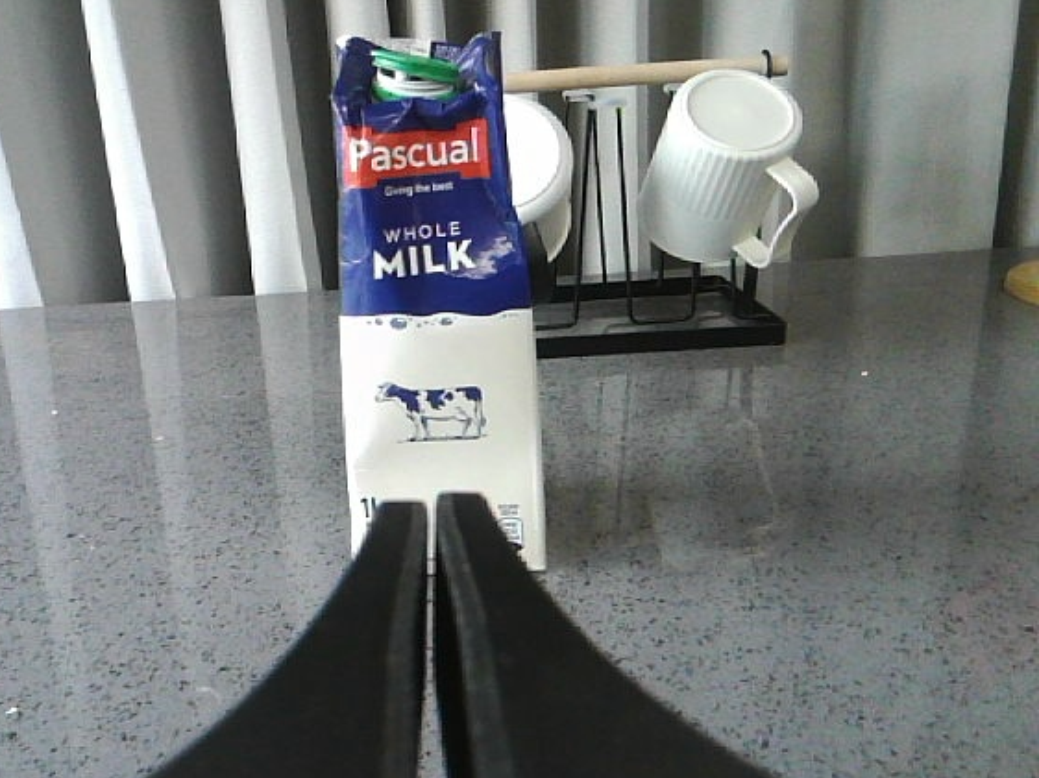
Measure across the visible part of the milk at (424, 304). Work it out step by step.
Actual span ≈ 6.4 cm
Edges: (342, 309), (528, 299)
Span in pixels = sqrt((528 - 342)^2 + (309 - 299)^2) = 186 px
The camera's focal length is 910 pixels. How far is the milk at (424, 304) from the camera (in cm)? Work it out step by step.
Distance from the camera = focal length * actual span / span in pixels = 910 * 6.4 / 186 = 31.3 cm
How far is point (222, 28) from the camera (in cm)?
75.4
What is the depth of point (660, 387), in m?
0.524
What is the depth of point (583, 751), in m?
0.062
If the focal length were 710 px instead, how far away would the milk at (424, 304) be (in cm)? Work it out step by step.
Distance from the camera = focal length * actual span / span in pixels = 710 * 6.4 / 186 = 24.4 cm
